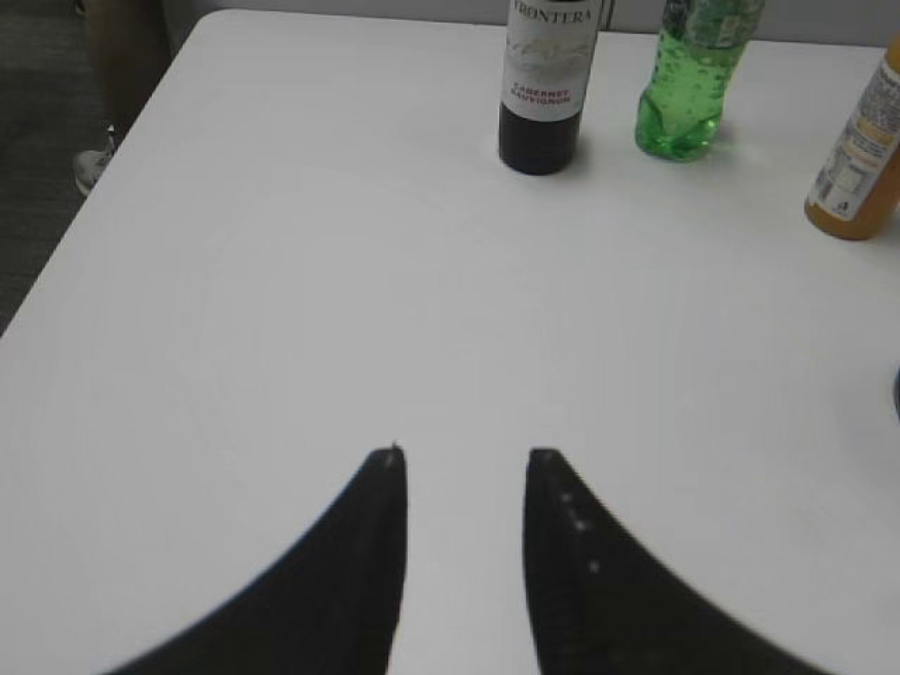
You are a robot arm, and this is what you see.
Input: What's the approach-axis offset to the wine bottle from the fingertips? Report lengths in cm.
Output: Approximately 39 centimeters.
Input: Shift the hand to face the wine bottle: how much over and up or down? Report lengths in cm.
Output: Right: 6 centimeters, up: 6 centimeters.
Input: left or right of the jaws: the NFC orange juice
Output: Right.
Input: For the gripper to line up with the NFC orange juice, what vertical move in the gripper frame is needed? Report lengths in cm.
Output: Up: 2 centimeters.
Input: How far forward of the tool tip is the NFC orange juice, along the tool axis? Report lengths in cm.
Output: Approximately 35 centimeters.
